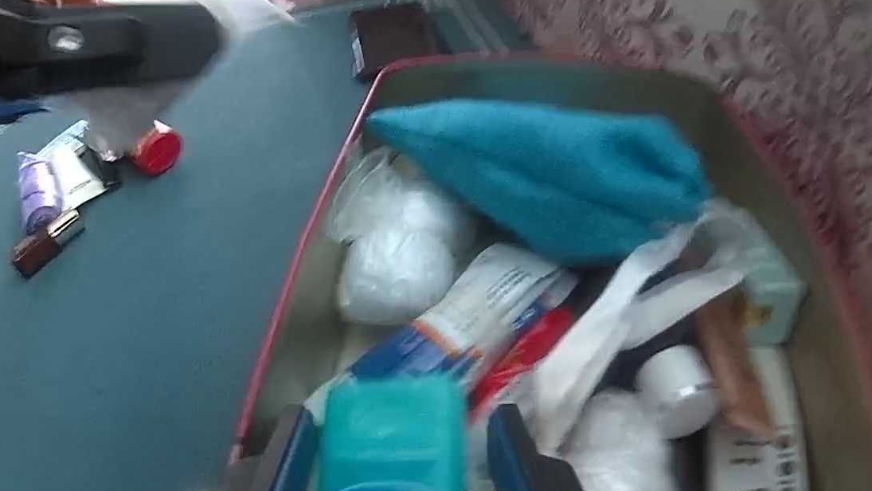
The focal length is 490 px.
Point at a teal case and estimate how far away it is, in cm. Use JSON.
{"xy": [392, 440], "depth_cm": 11.4}
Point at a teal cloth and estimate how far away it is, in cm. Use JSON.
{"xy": [583, 188], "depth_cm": 14.7}
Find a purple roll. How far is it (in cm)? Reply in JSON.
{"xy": [39, 185], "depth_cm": 29.7}
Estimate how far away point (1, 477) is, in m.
0.18
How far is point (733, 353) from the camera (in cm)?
13.0
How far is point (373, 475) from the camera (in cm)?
10.9
